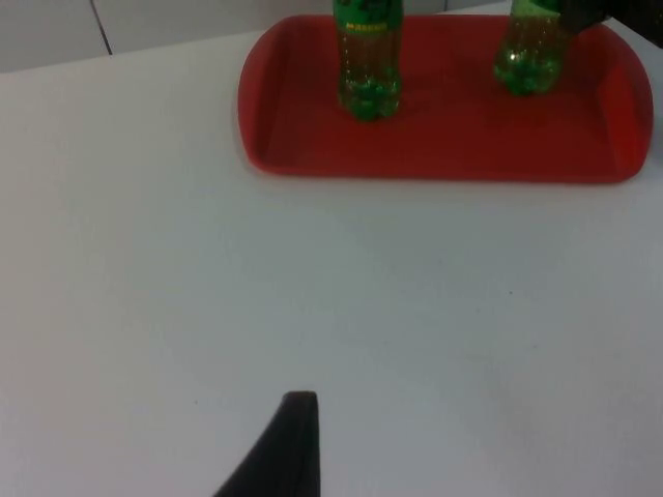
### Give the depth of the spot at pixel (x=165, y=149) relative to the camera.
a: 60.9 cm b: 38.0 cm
a

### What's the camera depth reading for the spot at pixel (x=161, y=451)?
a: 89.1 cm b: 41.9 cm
b

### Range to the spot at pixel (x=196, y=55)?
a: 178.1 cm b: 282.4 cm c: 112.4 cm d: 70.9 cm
d

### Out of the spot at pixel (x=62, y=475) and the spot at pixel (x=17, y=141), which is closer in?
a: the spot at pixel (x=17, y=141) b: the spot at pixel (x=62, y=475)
b

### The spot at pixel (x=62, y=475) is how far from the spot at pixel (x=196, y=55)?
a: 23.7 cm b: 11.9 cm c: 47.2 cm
c

